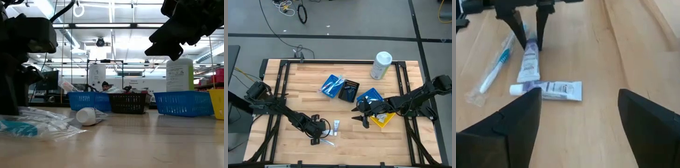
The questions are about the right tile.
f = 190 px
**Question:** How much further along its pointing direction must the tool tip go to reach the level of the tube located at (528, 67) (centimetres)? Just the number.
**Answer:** 17.6

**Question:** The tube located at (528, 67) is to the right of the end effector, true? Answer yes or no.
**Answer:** no

